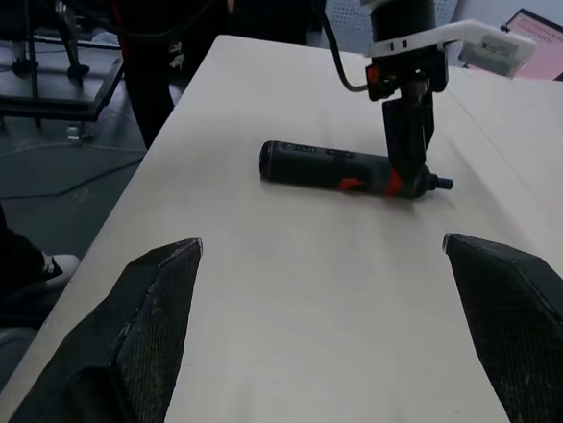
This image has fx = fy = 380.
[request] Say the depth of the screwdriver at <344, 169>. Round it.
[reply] About 34 centimeters
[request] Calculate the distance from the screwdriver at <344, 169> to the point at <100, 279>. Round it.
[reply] About 22 centimeters
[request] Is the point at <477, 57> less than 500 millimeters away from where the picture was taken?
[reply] Yes
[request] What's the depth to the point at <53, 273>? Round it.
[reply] About 98 centimeters
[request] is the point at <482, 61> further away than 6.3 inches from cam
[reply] Yes
